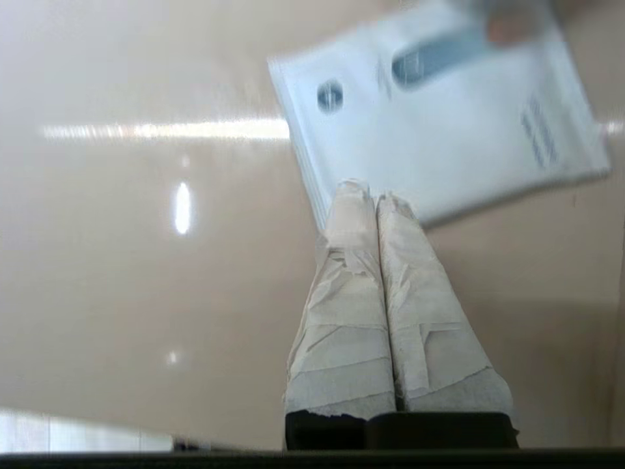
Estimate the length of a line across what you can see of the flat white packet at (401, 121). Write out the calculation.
Physical span ≈ 12.3 cm
Opposite edges: (297, 153), (576, 68)
Span in the image = √((576 − 297)² + (153 − 68)²) = 292 px
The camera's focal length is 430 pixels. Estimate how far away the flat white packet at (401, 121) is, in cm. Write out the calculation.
Distance from the camera = focal length × physical span ÷ span in the image = 430 × 12.3 ÷ 292 = 18.1 cm
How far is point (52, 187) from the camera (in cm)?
23.9
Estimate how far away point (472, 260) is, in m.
0.186
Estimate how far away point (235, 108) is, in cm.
21.2
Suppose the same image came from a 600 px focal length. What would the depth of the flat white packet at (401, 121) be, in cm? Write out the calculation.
Distance from the camera = focal length × physical span ÷ span in the image = 600 × 12.3 ÷ 292 = 25.3 cm
